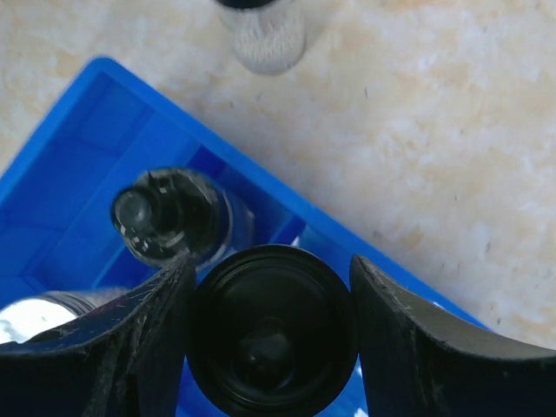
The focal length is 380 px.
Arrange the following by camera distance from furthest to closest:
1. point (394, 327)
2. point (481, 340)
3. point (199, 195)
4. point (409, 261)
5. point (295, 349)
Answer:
point (409, 261), point (199, 195), point (295, 349), point (394, 327), point (481, 340)

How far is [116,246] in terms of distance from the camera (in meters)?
0.327

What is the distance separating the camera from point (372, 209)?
302 millimetres

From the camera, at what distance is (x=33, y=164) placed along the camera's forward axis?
258 mm

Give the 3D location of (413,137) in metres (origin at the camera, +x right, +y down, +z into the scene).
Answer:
(0.111, -0.058, 0.305)

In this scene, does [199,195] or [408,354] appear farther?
[199,195]

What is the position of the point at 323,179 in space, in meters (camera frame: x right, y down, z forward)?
(0.038, -0.024, 0.311)

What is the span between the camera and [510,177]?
0.290m

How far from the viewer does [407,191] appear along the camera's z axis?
0.300 metres

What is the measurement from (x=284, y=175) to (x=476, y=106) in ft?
0.544

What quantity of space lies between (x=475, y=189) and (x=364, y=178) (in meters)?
0.087

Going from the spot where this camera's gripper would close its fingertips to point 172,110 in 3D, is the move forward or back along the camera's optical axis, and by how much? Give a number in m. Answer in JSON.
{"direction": "forward", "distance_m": 0.096}

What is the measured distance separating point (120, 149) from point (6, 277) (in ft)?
0.445

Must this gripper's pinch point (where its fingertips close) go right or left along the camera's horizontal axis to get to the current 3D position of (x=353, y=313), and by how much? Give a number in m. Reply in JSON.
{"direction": "right", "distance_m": 0.027}

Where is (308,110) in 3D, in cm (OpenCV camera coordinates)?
(2.6, -8.3, 32.0)

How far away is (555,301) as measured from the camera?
0.274m

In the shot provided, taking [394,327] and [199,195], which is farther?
[199,195]

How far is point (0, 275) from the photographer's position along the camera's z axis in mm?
296

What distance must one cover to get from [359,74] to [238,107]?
0.352 feet

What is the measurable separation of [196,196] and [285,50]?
16.7cm

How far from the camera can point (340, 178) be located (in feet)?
1.014

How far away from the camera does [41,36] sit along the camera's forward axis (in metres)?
0.368

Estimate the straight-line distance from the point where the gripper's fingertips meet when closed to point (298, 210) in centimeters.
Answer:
7.7

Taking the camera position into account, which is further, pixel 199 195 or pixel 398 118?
pixel 398 118

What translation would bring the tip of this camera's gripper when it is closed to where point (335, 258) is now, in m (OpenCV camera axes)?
(0.046, 0.017, 0.143)

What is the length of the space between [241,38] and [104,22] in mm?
167

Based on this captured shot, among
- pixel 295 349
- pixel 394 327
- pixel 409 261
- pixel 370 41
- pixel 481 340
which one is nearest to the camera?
pixel 481 340
